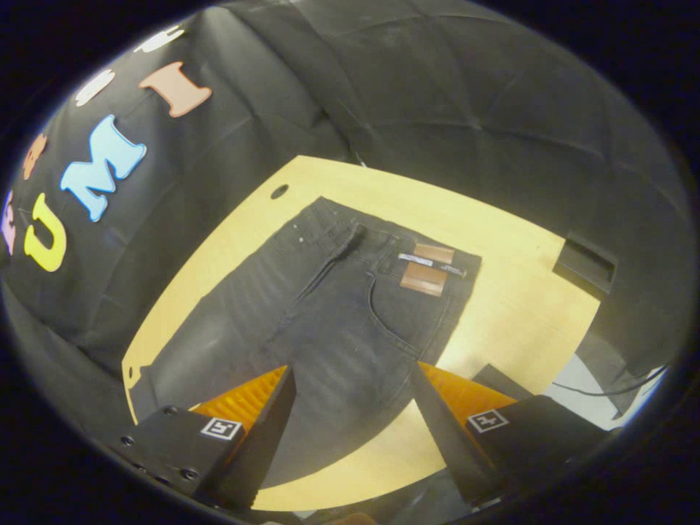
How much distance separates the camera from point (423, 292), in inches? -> I'd say 8.9in.
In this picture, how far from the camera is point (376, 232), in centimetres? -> 28.5cm from the camera.
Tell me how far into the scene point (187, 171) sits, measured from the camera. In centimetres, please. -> Approximately 53.5cm.
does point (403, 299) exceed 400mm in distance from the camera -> No.
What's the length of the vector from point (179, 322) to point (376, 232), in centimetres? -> Close to 45.9cm.
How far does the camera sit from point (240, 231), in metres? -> Maybe 0.480m.
